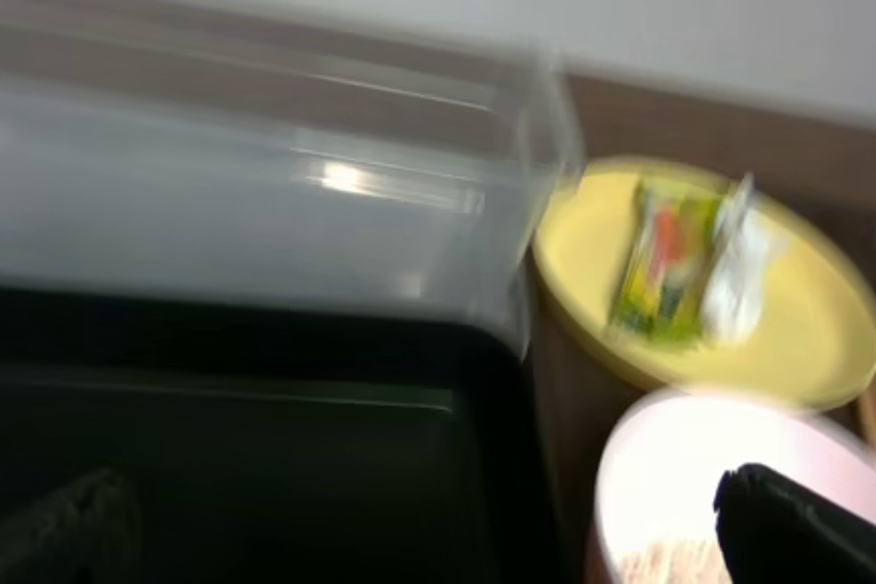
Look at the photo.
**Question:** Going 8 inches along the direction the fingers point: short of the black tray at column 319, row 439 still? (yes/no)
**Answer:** no

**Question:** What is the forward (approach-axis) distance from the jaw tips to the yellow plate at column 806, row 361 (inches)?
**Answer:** The yellow plate: 8.2 inches.

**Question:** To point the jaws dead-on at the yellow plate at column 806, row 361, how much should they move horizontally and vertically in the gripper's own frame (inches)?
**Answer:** The gripper should go 7.7 inches to the right and 4.6 inches down.

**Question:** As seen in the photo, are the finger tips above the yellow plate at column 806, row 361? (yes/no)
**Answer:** No.

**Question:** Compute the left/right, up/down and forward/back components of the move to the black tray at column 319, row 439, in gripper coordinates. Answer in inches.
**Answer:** The TCP reaches the black tray at column 319, row 439 after a tool-frame translation of 1.6 inches to the left, 3.9 inches down and 5.1 inches forward.

